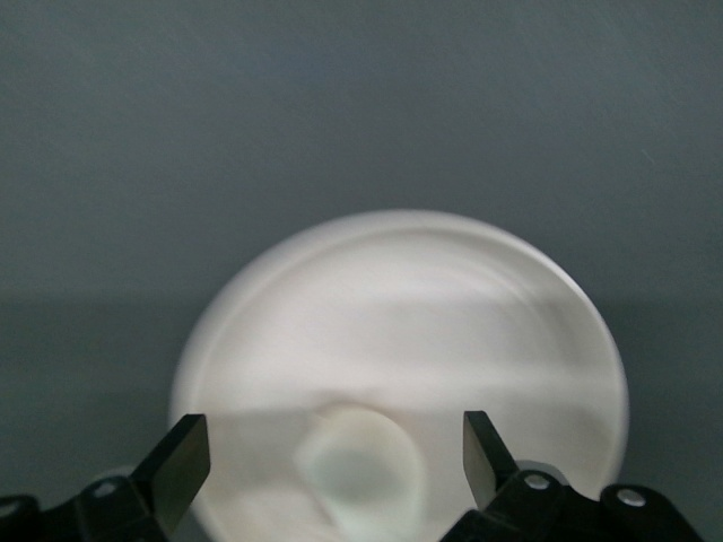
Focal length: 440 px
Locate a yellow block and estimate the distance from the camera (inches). I don't see any yellow block in this image.
Point to a plate. (452, 305)
How far off is the spot at (565, 294) from whoever took this picture? Roughly is fine. Tell me briefly. Estimated at 8 in.
How much distance separates the camera from the spot at (411, 230)? Roughly is fine. Tell me briefly. Estimated at 8 in.
